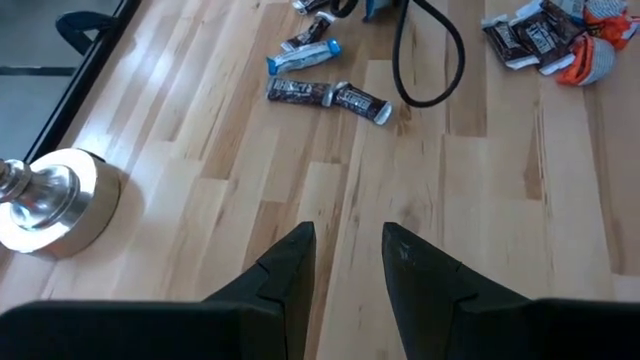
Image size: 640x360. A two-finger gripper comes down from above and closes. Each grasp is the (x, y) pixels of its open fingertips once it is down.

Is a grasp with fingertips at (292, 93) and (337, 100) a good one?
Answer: No

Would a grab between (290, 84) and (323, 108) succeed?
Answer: No

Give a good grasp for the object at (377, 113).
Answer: [[312, 113], [329, 78]]

